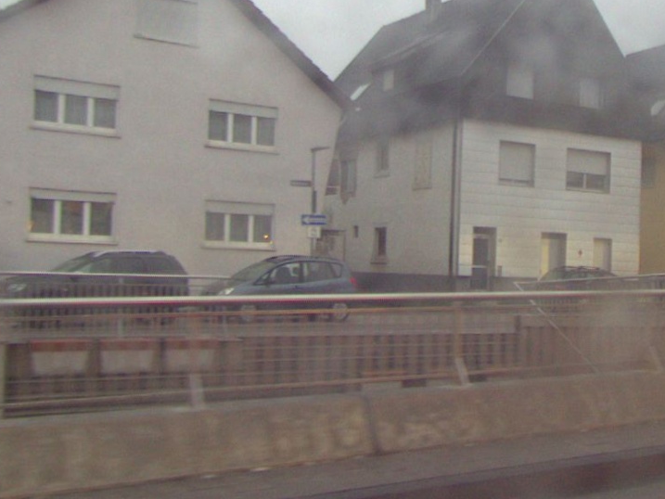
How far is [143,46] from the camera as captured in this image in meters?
25.3

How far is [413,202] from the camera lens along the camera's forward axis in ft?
112

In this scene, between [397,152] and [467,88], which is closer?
[467,88]

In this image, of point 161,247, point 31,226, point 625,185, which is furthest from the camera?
point 625,185

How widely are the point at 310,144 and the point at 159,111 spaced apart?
13.8ft

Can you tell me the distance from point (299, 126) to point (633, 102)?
14903 millimetres

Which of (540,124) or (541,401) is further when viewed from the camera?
(540,124)

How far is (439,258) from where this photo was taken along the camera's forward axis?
32608 mm

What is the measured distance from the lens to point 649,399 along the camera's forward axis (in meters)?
7.24

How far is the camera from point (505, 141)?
3278 cm

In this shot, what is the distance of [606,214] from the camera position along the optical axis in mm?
34857

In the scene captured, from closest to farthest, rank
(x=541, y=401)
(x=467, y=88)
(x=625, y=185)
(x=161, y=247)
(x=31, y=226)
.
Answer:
(x=541, y=401) → (x=31, y=226) → (x=161, y=247) → (x=467, y=88) → (x=625, y=185)

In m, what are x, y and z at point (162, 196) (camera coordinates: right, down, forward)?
(-4.64, -1.43, 25.60)

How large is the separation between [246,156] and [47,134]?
18.4 ft

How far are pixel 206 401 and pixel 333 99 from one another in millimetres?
15577

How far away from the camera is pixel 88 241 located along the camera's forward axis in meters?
24.6

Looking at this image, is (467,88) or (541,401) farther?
(467,88)

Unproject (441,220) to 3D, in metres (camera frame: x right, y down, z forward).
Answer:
(3.92, -1.00, 32.58)

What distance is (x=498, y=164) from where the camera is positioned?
32756mm

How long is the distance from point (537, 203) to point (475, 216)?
114 inches

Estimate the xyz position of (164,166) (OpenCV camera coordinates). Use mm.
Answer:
(-4593, -2219, 25588)

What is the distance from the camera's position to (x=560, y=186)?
33740 mm

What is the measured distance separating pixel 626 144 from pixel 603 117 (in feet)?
5.67
